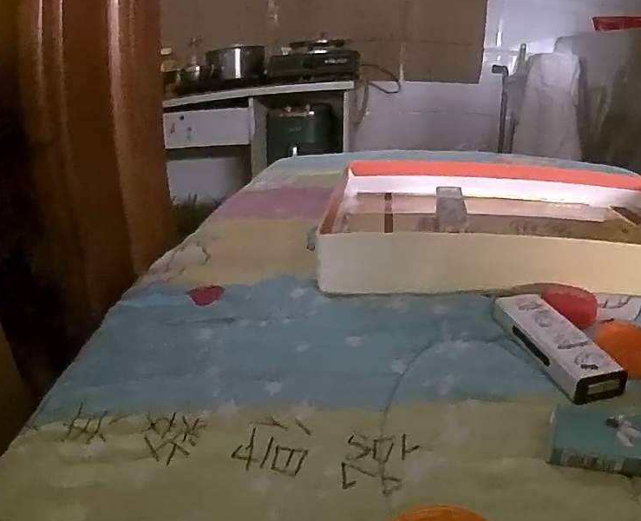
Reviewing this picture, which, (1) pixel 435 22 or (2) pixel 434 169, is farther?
(1) pixel 435 22

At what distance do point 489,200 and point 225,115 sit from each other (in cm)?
150.2

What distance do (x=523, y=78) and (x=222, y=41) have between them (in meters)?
1.305

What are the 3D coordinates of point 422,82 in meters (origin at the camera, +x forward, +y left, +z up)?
(2.178, -0.392, 0.775)

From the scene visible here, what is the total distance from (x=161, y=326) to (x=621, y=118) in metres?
1.740

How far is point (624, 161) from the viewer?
4.993 feet

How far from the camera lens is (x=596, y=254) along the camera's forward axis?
0.259 m

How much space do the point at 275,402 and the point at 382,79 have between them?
2.146 meters

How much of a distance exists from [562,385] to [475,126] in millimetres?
2163

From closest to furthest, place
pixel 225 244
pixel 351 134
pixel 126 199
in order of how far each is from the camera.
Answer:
pixel 126 199
pixel 225 244
pixel 351 134

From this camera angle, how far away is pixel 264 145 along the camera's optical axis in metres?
1.930

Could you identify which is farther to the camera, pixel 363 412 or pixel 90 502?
pixel 363 412

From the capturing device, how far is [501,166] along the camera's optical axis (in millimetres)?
469

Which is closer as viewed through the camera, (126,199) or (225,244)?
(126,199)

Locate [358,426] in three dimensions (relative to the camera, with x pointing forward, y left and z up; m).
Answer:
(0.175, -0.012, -0.056)

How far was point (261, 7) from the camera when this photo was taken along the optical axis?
2.153 m

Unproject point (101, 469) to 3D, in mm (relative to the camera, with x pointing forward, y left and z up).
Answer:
(163, 78, -65)

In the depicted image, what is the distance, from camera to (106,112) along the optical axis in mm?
311

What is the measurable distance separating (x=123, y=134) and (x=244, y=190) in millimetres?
244

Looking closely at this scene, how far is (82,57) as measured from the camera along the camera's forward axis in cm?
27.8

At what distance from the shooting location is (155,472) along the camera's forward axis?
0.160 meters

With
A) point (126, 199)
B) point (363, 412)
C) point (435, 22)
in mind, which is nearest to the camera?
point (363, 412)

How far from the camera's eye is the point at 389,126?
2.207 metres
